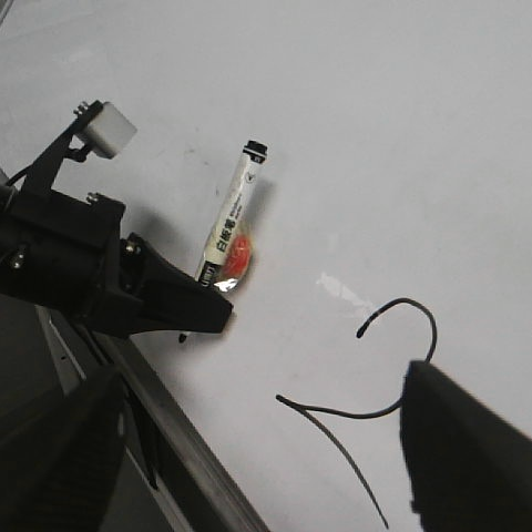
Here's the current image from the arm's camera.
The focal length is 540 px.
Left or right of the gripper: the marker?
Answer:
Left
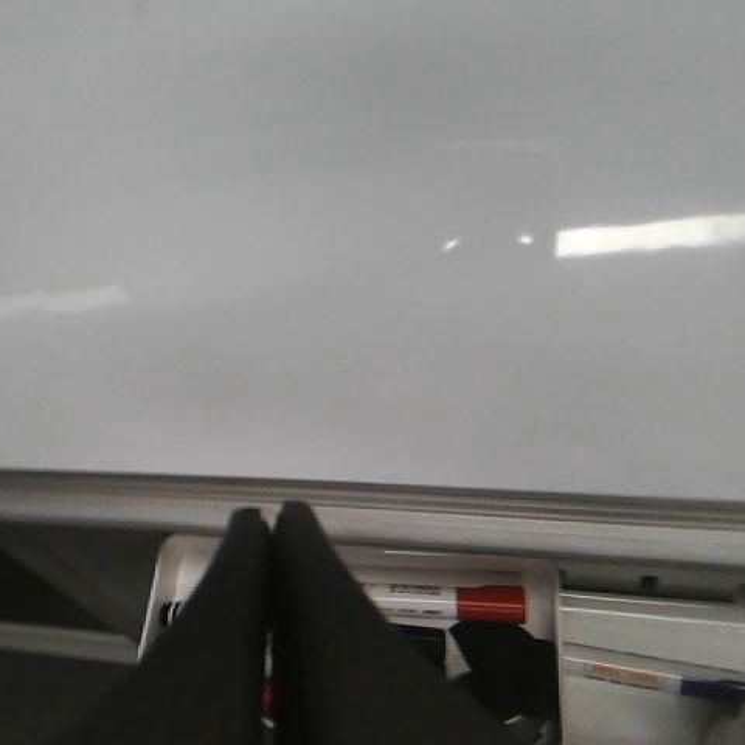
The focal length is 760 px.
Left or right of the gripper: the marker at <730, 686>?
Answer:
Right
